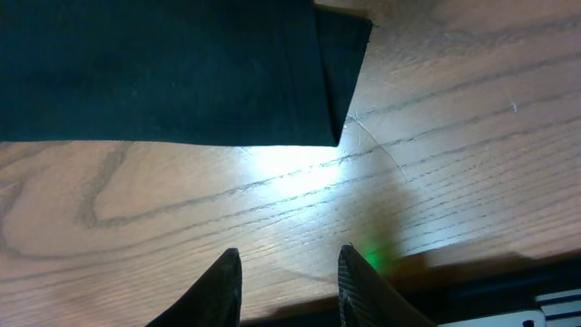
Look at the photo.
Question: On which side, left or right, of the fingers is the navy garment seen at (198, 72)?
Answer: Left

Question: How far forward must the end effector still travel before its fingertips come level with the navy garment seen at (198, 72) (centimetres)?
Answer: 7.4cm

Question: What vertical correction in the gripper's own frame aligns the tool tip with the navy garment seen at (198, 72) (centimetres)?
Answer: 5.2cm up

